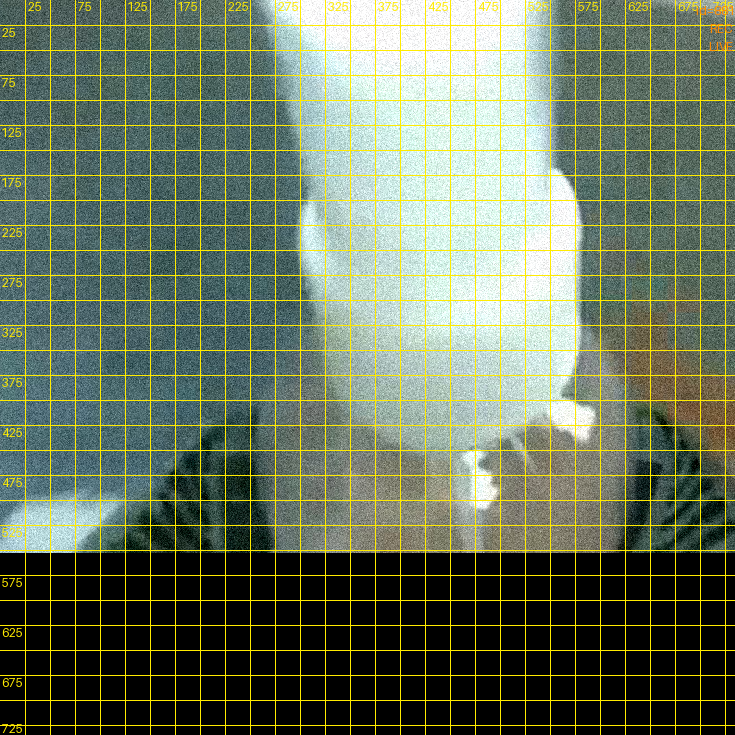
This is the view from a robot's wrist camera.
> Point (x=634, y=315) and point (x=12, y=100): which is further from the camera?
point (x=12, y=100)
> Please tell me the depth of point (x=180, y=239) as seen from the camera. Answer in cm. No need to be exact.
34
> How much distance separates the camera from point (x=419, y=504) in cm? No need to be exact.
10
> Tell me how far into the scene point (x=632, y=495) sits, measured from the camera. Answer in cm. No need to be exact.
11
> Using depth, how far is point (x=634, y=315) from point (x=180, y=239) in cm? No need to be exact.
15
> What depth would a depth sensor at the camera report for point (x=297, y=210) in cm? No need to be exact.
34
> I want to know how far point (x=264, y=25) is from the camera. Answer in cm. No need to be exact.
39
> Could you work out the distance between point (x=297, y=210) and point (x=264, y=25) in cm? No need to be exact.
9
